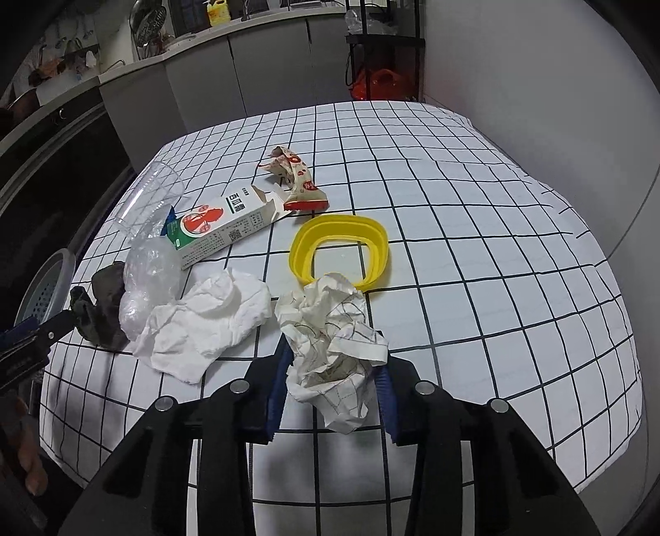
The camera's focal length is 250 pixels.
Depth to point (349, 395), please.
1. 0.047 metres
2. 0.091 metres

2

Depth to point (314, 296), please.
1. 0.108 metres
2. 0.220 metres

1

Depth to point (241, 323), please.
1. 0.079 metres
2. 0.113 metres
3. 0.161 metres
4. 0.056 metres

3

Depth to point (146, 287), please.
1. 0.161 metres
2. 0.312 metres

1

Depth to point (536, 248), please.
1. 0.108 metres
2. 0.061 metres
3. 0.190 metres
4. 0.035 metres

3

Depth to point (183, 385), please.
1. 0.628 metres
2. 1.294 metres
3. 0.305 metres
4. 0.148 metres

4

